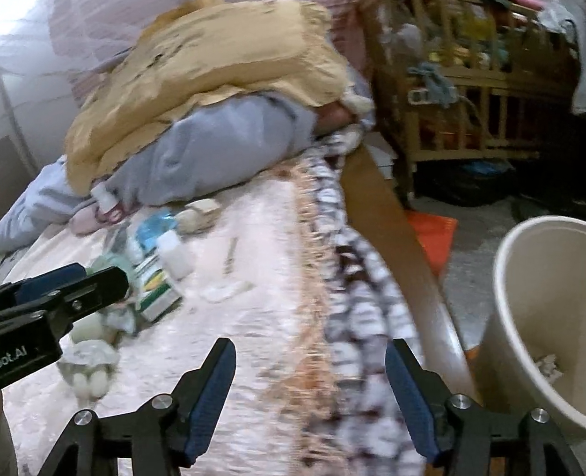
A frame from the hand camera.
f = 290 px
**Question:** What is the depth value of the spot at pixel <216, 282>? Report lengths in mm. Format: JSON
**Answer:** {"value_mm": 302}

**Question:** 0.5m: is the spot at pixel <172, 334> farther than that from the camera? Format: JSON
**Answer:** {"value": false}

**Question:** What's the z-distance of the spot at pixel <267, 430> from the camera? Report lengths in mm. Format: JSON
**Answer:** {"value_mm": 159}

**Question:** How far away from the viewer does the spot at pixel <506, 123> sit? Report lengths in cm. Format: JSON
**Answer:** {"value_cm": 78.8}

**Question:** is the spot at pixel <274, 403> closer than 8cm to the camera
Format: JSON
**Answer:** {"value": false}

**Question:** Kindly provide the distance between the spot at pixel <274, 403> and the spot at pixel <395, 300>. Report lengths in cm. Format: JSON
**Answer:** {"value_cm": 11.8}

